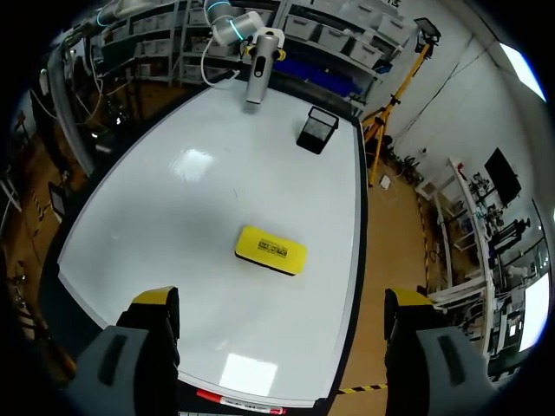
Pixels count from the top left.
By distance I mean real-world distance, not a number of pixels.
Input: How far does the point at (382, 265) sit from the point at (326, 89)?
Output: 5.7 feet
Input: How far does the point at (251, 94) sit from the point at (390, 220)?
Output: 5.6 feet
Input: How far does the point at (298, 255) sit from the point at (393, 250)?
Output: 5.0 feet
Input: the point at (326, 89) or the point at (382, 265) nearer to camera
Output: The point at (382, 265)
